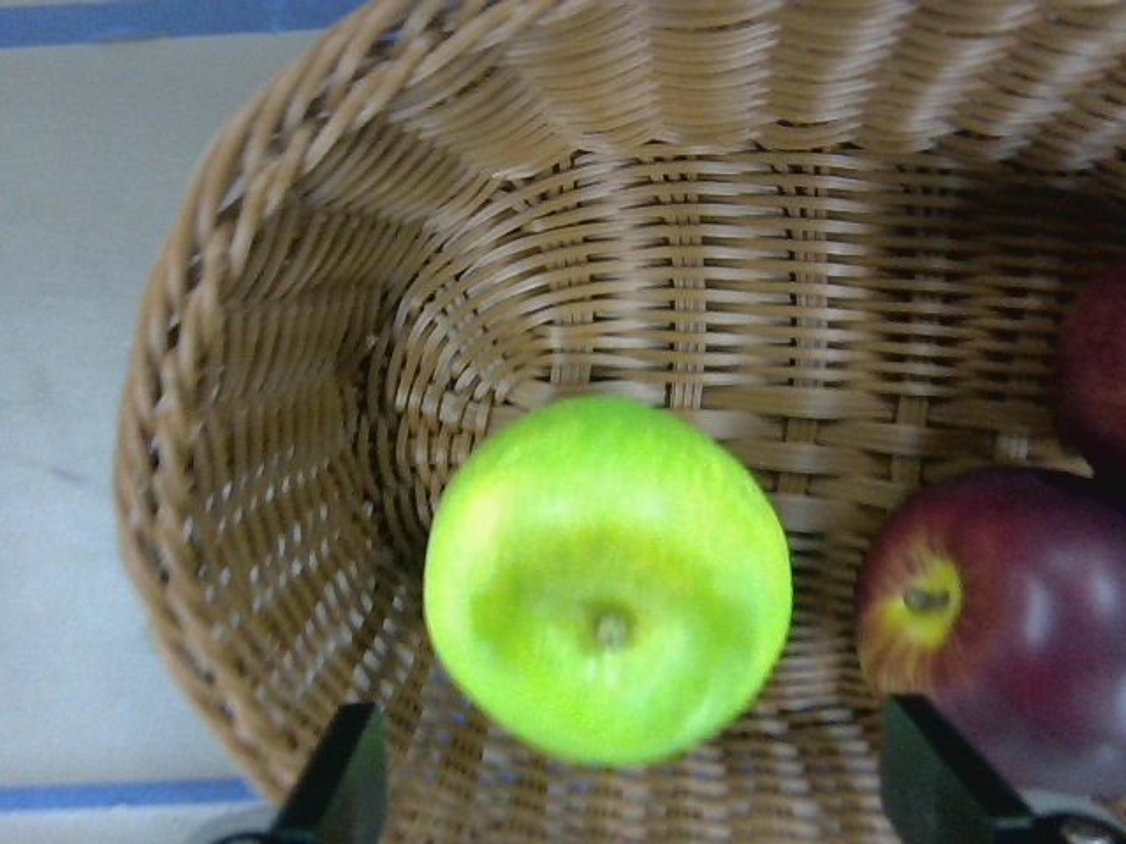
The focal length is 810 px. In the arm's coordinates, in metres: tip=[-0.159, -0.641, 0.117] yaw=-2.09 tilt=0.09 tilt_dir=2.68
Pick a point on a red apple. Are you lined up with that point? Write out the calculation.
Red apple: at (1093, 333)
Where the gripper would land: (606, 568)
Error right in the image ≈ 0.116 m
Error up in the image ≈ 0.072 m
Image right, in the arm's axes = (cos(yaw), sin(yaw)) = (cos(-2.09), sin(-2.09)) = (-0.496, -0.868)
Image up, in the arm's axes = (-sin(yaw), cos(yaw)) = (0.868, -0.496)
Move = error right × image right + error up × image up = 0.116 × (-0.496, -0.868) + 0.072 × (0.868, -0.496) = (0.005, -0.136) m
Target = tip + move = (-0.159, -0.641) + (0.005, -0.136) = (-0.154, -0.777) m
Length of the move = √(0.005² + (-0.136)²) = 0.136 m
Lined up (within 0.02 m)? 0.136 ≥ 0.02, so no
